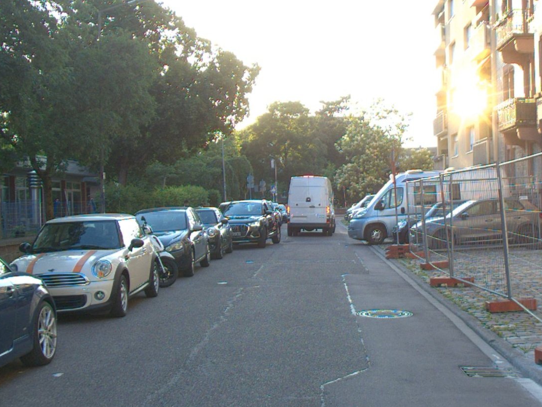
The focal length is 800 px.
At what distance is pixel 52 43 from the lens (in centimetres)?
1666

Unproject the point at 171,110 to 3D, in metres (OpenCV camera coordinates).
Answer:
(-4.22, -3.79, 34.89)

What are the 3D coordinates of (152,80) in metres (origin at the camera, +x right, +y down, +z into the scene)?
(-4.26, -4.23, 29.43)

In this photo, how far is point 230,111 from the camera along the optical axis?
1580 inches

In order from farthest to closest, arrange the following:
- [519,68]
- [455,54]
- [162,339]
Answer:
[455,54]
[519,68]
[162,339]

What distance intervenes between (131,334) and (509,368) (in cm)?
459

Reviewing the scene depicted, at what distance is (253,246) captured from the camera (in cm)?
2924

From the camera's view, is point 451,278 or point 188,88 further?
point 188,88

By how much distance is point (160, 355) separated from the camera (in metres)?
8.52

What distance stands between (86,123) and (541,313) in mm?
17459

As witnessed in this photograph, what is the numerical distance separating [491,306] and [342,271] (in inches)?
302

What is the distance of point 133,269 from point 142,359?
161 inches

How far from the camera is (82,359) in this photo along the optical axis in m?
8.51

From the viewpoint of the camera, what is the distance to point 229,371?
7.59m

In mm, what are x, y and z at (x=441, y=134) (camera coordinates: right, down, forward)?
(11498, -4471, 53396)

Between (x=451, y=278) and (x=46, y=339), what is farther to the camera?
(x=451, y=278)

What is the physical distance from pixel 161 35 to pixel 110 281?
3212 cm

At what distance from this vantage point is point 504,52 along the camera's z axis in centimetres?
3331

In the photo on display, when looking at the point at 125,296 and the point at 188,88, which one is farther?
the point at 188,88

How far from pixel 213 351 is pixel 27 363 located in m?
1.85

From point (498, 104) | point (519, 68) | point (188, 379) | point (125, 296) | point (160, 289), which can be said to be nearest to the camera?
point (188, 379)

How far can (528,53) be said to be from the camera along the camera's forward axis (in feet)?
102

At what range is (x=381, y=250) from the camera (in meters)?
25.3
